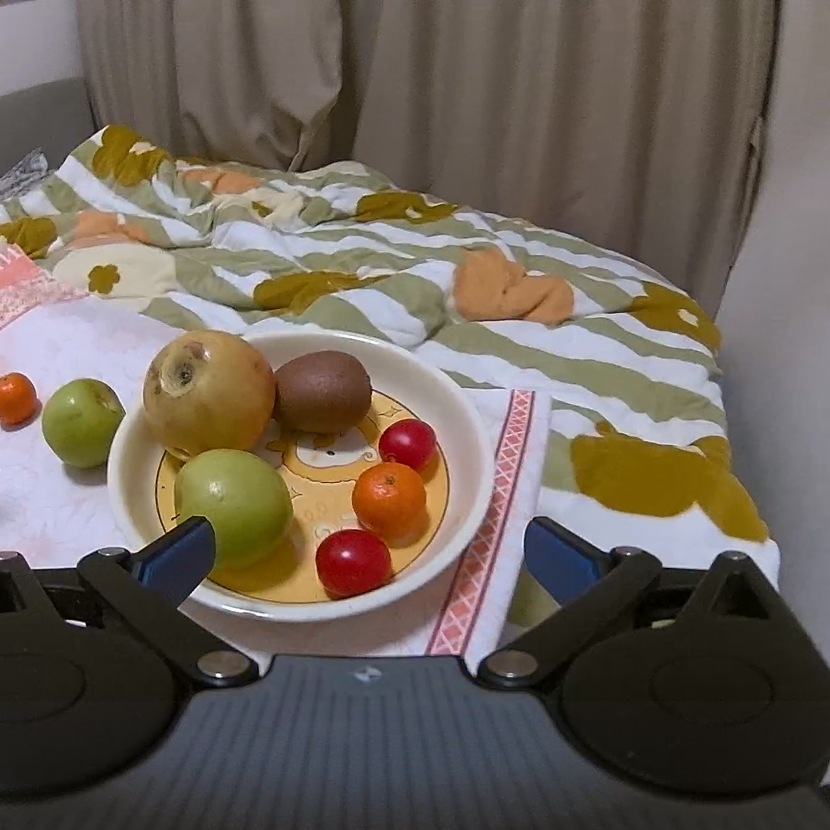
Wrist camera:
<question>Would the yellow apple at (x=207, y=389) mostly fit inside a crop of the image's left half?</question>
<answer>yes</answer>
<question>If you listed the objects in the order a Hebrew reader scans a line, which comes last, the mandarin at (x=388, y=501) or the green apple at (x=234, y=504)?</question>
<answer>the green apple</answer>
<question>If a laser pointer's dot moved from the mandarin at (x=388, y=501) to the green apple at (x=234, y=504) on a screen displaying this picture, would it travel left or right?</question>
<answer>left</answer>
